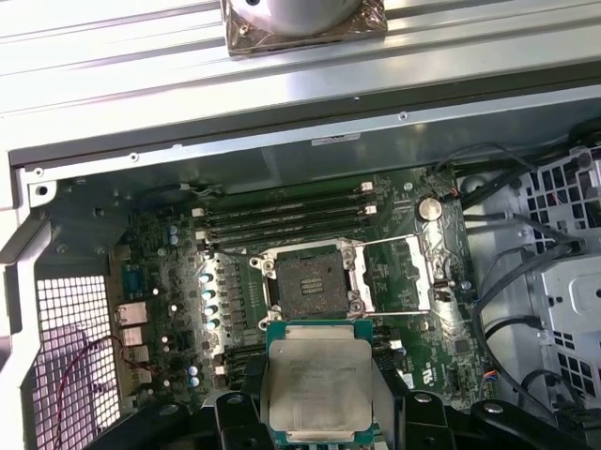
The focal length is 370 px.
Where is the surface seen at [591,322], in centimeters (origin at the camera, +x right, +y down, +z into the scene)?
(19.3, 6.2, 24.3)

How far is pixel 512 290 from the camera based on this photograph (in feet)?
1.106

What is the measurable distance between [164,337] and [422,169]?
0.269 metres

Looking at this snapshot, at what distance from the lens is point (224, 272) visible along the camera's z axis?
33.0 cm

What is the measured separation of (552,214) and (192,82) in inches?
13.59

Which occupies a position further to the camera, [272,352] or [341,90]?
[341,90]

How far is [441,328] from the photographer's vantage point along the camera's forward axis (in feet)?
1.064

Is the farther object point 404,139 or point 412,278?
point 412,278

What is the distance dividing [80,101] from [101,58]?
0.048 meters

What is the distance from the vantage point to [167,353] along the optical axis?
32.3cm

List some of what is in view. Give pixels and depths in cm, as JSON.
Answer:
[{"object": "green board", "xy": [399, 226], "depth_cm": 33.1}]

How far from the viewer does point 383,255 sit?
12.98 inches

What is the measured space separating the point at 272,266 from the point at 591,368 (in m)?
0.265

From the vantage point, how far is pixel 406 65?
1.160 ft

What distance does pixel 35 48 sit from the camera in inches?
14.07

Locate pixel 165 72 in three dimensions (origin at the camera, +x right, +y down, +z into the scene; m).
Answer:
(-0.130, -0.154, 0.363)

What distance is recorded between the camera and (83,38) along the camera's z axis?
1.187ft

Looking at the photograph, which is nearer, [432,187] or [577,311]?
[577,311]
